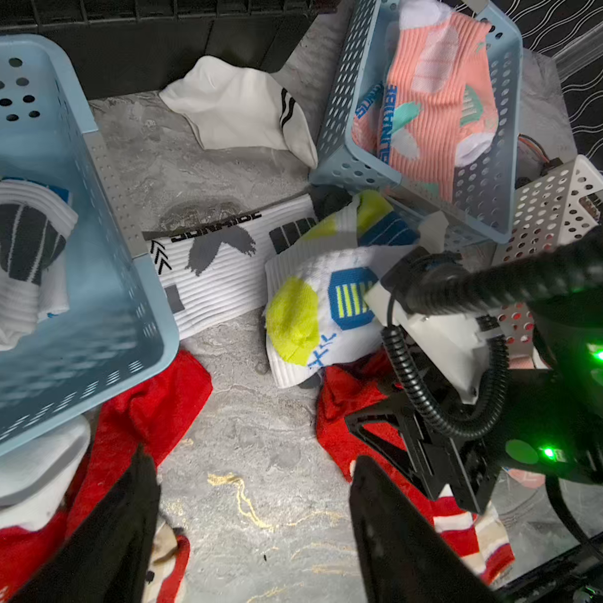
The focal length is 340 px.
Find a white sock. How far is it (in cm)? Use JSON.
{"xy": [238, 109], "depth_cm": 34.1}
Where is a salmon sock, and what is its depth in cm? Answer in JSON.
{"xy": [432, 72], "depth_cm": 36.8}
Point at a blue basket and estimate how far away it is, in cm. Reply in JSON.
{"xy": [100, 348], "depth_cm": 26.1}
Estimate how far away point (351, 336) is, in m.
0.272
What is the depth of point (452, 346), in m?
0.177
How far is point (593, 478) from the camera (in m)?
0.171
